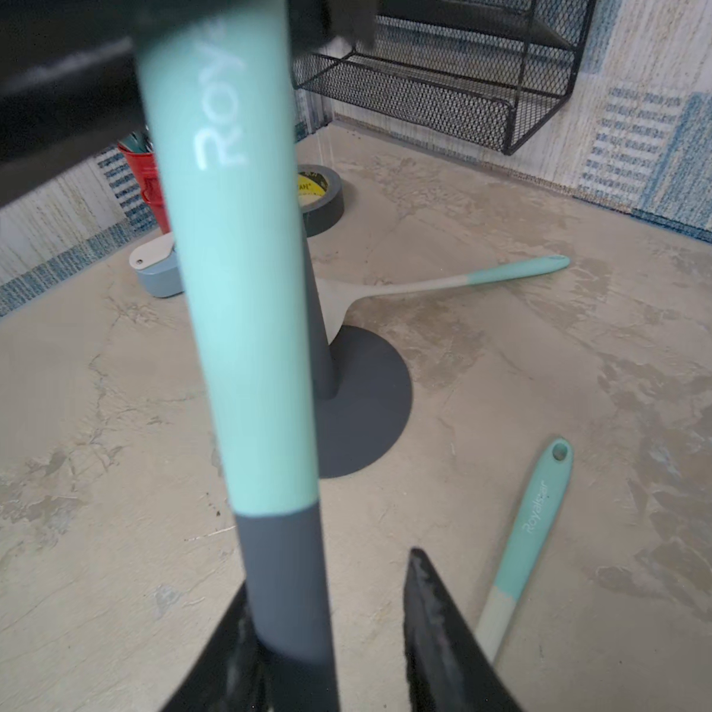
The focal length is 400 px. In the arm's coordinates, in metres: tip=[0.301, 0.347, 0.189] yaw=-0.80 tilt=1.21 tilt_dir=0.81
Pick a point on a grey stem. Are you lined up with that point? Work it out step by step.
Grey stem: at (286, 585)
Spot straight below the gripper: (346, 580)
Offset right in the image ≈ -0.006 m
Offset up in the image ≈ -0.010 m
Image right, in the arm's axes = (cos(yaw), sin(yaw)) = (cos(-0.80), sin(-0.80)) = (0.697, -0.717)
Image up, in the arm's axes = (-sin(yaw), cos(yaw)) = (0.717, 0.697)
Move = offset right * image right + offset up * image up = -0.006 * (0.697, -0.717) + (-0.010) * (0.717, 0.697) = (-0.011, -0.003) m
Goal = tip + move = (0.301, 0.347) + (-0.011, -0.003) = (0.290, 0.344) m
Distance to move = sqrt((-0.011)^2 + (-0.003)^2) = 0.011 m
Lined up (within 0.02 m)? 0.011 < 0.02, so yes
